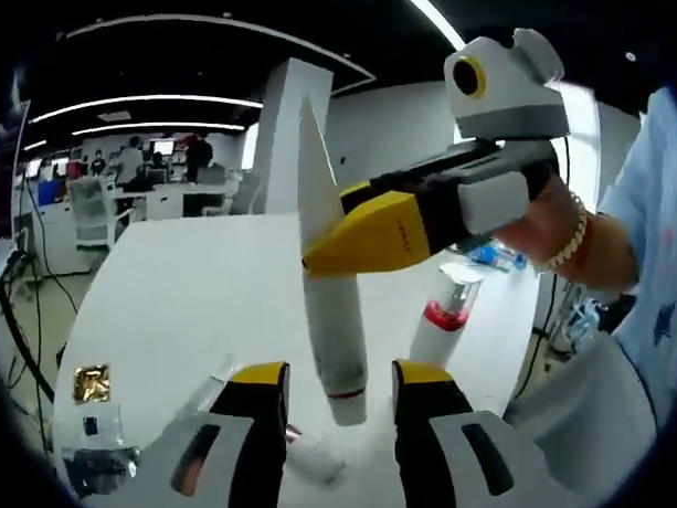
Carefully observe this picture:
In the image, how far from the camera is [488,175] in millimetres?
71

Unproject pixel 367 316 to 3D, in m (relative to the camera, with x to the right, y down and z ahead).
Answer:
(0.051, 0.111, 0.406)

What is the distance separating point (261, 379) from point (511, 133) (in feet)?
0.559

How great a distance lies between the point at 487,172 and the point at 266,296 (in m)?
0.410

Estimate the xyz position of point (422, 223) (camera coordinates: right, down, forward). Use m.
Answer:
(0.029, -0.011, 0.077)

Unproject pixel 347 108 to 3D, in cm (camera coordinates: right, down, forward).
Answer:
(14.3, -256.6, 357.0)

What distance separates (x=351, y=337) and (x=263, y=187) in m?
3.086

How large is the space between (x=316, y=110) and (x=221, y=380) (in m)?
3.432

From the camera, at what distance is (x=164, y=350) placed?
0.226 m

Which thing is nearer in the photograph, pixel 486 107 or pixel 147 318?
pixel 486 107

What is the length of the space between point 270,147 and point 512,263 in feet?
9.446

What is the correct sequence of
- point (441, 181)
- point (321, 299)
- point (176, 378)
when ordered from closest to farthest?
point (441, 181) → point (321, 299) → point (176, 378)

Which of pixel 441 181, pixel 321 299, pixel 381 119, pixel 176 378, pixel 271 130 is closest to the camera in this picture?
pixel 441 181

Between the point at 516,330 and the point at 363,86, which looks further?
the point at 363,86

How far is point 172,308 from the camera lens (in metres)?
0.314

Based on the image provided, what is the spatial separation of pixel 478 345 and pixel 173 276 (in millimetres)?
619

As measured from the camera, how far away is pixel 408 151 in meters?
2.834

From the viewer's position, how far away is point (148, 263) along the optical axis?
43.5cm

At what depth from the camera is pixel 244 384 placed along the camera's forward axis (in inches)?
3.04

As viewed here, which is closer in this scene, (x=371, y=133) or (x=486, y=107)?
(x=486, y=107)

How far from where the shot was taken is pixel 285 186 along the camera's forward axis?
9.742 feet

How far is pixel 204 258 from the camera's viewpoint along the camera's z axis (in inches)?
20.63

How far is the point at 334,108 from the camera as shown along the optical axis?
3807mm
